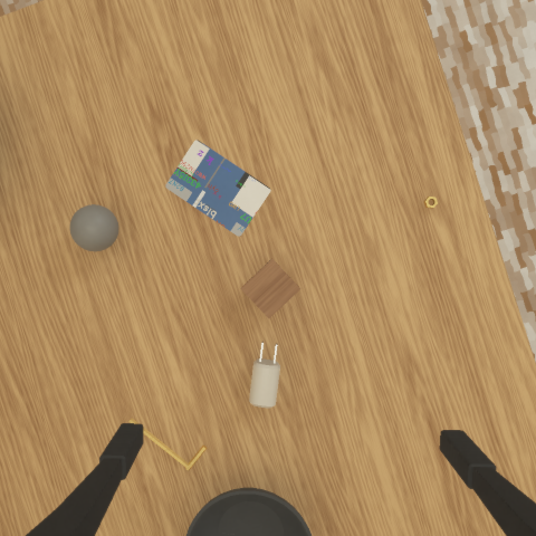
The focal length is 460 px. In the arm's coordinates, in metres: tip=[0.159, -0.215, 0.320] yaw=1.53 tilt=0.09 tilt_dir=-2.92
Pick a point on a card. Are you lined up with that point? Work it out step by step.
Card: at (218, 188)
Spot straight below the gripper: (277, 315)
Error right in the picture ≈ -0.056 m
Error up in the picture ≈ 0.119 m
Picture right, in the arm's axes = (cos(yaw), sin(yaw)) = (cos(1.53), sin(1.53)) = (0.041, 0.999)
Picture up, in the arm's axes = (-sin(yaw), cos(yaw)) = (-0.999, 0.041)
Move = error right × picture right + error up × picture up = -0.056 × (0.041, 0.999) + 0.119 × (-0.999, 0.041) = (-0.121, -0.051) m
Target = tip + move = (0.159, -0.215) + (-0.121, -0.051) = (0.038, -0.266) m
Distance to move = √((-0.121)² + (-0.051)²) = 0.131 m
Lined up (within 0.02 m)? 0.131 ≥ 0.02, so no
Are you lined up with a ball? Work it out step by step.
Ball: at (94, 228)
Spot straight below the gripper: (277, 315)
Error right in the picture ≈ -0.159 m
Error up in the picture ≈ 0.079 m
Picture right, in the arm's axes = (cos(yaw), sin(yaw)) = (cos(1.53), sin(1.53)) = (0.041, 0.999)
Picture up, in the arm's axes = (-sin(yaw), cos(yaw)) = (-0.999, 0.041)
Move = error right × picture right + error up × picture up = -0.159 × (0.041, 0.999) + 0.079 × (-0.999, 0.041) = (-0.085, -0.156) m
Target = tip + move = (0.159, -0.215) + (-0.085, -0.156) = (0.074, -0.371) m
Distance to move = √((-0.085)² + (-0.156)²) = 0.178 m
Lined up (within 0.02 m)? 0.178 ≥ 0.02, so no
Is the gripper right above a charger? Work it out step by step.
Charger: at (265, 381)
Spot straight below the gripper: (277, 315)
Error right in the picture ≈ -0.010 m
Error up in the picture ≈ -0.055 m
Picture right, in the arm's axes = (cos(yaw), sin(yaw)) = (cos(1.53), sin(1.53)) = (0.041, 0.999)
Picture up, in the arm's axes = (-sin(yaw), cos(yaw)) = (-0.999, 0.041)
Move = error right × picture right + error up × picture up = -0.010 × (0.041, 0.999) + (-0.055) × (-0.999, 0.041) = (0.055, -0.012) m
Target = tip + move = (0.159, -0.215) + (0.055, -0.012) = (0.214, -0.227) m
Distance to move = √(0.055² + (-0.012)²) = 0.056 m
Lined up (within 0.02 m)? 0.056 ≥ 0.02, so no
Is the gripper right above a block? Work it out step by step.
Block: at (270, 288)
Spot straight below the gripper: (277, 315)
Error right in the picture ≈ -0.006 m
Error up in the picture ≈ 0.028 m
Picture right, in the arm's axes = (cos(yaw), sin(yaw)) = (cos(1.53), sin(1.53)) = (0.041, 0.999)
Picture up, in the arm's axes = (-sin(yaw), cos(yaw)) = (-0.999, 0.041)
Move = error right × picture right + error up × picture up = -0.006 × (0.041, 0.999) + 0.028 × (-0.999, 0.041) = (-0.028, -0.005) m
Target = tip + move = (0.159, -0.215) + (-0.028, -0.005) = (0.131, -0.220) m
Distance to move = √((-0.028)² + (-0.005)²) = 0.028 m
Lined up (within 0.02 m)? 0.028 ≥ 0.02, so no
